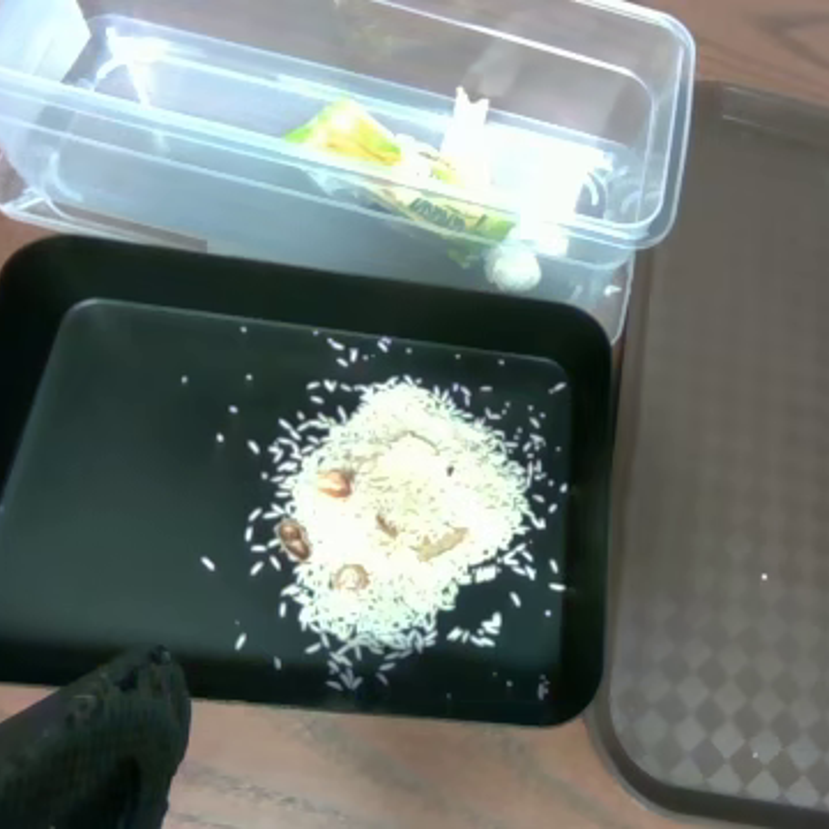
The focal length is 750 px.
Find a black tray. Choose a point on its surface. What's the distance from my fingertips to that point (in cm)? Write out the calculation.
Where the fingertips would meet: at (499, 680), depth ≈ 9.5 cm
Black tray: at (150, 348), depth ≈ 35.6 cm
Ahead = object depth - fingertip depth = 35.6 - 9.5 = 26.1 cm
Right of the fingertips ≈ -16.9 cm
Down from the fingertips ≈ -6.6 cm
Total distance = √(ahead² + right² + down²) = √(26.1² + (-16.9)² + (-6.6)²) = 31.8 cm
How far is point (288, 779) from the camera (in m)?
0.300
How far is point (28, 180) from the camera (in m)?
0.363
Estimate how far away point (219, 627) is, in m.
0.315
